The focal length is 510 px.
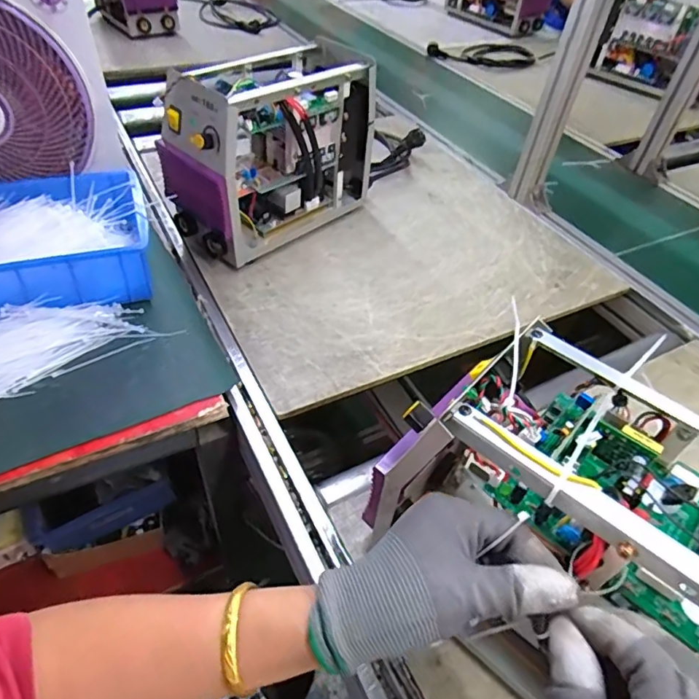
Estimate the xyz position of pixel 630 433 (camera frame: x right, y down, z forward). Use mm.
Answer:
(188, 56, 346)

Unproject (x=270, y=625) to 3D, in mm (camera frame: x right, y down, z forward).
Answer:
(-45, 159, 291)

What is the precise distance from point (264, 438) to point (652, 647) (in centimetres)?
40.9

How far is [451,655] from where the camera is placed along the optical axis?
0.430m

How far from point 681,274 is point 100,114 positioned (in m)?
0.915

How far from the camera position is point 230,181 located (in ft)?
2.158

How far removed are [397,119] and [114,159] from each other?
69.7 centimetres

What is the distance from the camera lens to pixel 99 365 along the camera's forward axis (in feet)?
1.918

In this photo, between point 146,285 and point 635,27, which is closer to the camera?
point 146,285

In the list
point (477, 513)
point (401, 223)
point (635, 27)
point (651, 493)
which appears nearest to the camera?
point (477, 513)

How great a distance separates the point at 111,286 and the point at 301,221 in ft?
1.070

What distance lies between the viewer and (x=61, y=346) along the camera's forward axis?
582mm

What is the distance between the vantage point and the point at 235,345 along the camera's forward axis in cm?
66.2

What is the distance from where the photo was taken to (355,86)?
75.4 centimetres

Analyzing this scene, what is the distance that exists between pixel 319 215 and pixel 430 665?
661 mm

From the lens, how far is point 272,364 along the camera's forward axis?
2.108 ft

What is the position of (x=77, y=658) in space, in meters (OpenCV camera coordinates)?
(-0.152, 0.173, 0.281)

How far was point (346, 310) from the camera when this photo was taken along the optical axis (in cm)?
71.6

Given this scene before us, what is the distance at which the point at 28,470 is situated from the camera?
0.487 metres

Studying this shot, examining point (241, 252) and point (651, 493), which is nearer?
point (651, 493)

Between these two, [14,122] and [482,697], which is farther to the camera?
[14,122]

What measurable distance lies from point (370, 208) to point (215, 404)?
49.7cm

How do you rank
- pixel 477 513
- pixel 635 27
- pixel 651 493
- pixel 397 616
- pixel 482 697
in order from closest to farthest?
pixel 397 616 → pixel 477 513 → pixel 651 493 → pixel 482 697 → pixel 635 27
